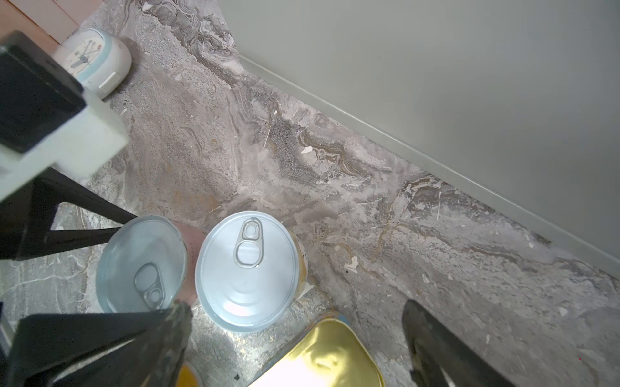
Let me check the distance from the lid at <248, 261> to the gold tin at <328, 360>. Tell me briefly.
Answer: distance from the lid at <248, 261> to the gold tin at <328, 360> is roughly 3.1 in
